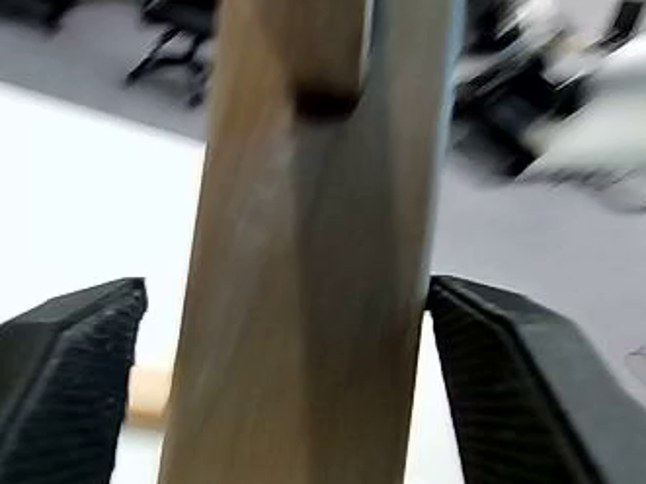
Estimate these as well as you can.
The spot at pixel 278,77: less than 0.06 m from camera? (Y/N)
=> N
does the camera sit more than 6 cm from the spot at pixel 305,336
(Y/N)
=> Y
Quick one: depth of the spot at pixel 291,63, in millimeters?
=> 85 mm
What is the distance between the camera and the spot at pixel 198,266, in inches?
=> 3.6 in
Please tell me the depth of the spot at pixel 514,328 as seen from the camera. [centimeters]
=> 7.7 cm
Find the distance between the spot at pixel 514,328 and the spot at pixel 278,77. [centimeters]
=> 5.1 cm
